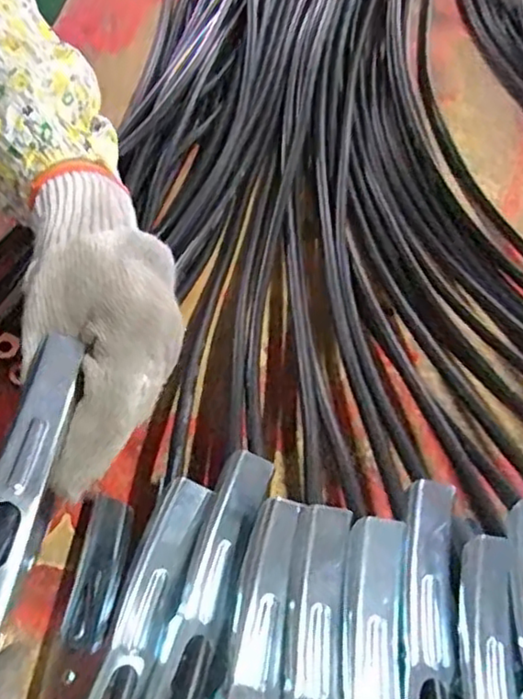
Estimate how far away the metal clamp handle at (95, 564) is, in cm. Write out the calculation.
Edges: (114, 498), (82, 650)
Physical size ≈ 8.1 cm
Size in the image = √((114 − 82)² + (650 − 498)²) = 155 px
Focal length ≈ 650 px
Distance = focal length × physical size / size in the image = 650 × 8.1 / 155 = 34.0 cm
